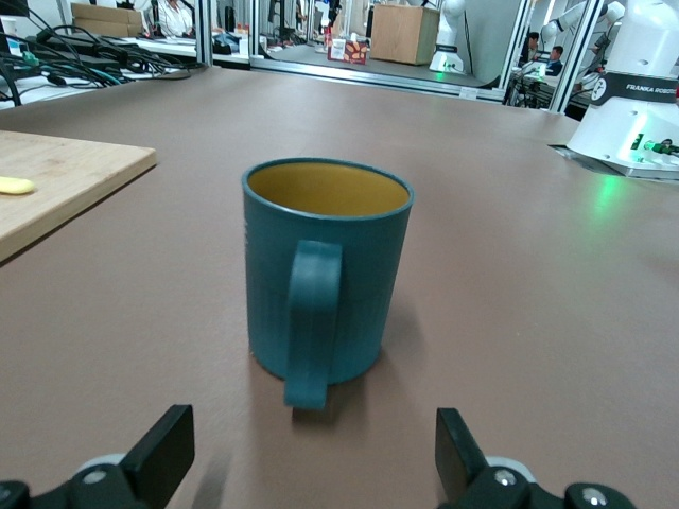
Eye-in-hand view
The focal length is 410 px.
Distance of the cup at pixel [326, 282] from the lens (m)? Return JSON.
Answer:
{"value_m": 0.153}
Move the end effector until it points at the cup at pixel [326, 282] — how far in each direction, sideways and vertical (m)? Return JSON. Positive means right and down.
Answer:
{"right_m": 0.004, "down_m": -0.054}
